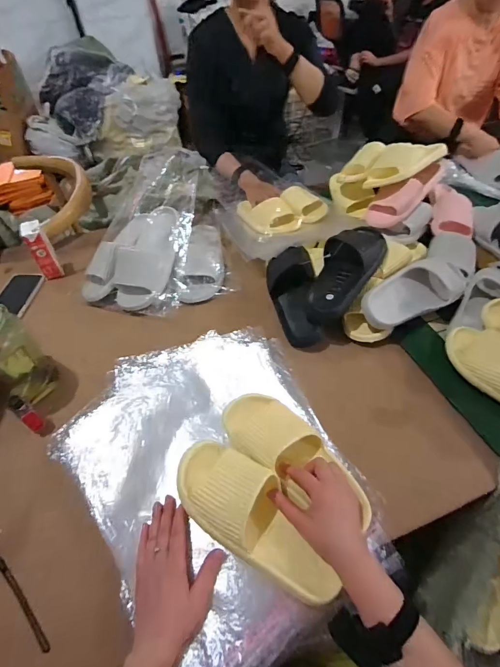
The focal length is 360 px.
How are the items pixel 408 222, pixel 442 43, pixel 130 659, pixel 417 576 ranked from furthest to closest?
pixel 442 43 > pixel 408 222 > pixel 417 576 > pixel 130 659

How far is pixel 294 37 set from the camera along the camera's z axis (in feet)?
3.39

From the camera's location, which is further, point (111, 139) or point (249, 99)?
point (111, 139)

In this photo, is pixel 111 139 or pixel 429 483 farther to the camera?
pixel 111 139

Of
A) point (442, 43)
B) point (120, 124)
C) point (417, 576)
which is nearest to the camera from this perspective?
point (417, 576)

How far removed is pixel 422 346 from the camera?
2.401 ft

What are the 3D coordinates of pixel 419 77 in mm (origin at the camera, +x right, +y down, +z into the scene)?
(606, -916, 1280)

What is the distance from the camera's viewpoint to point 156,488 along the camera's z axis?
540 mm

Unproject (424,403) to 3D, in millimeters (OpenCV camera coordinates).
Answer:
(329, 133, 675)

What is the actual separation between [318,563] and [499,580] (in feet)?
1.40

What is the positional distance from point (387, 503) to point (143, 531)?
0.43m

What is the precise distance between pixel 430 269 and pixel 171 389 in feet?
1.95

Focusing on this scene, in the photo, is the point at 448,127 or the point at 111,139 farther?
the point at 111,139

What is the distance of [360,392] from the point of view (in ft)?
2.41

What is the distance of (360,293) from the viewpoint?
0.74m

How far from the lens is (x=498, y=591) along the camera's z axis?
2.075 feet

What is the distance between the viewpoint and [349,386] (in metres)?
0.74

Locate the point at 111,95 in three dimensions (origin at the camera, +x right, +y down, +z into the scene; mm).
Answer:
(-895, -1539, 2313)

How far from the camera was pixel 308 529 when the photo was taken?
0.47 meters

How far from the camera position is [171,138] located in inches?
98.22

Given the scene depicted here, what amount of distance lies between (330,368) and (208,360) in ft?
0.88

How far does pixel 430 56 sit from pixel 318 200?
0.75m

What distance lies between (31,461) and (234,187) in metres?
0.88
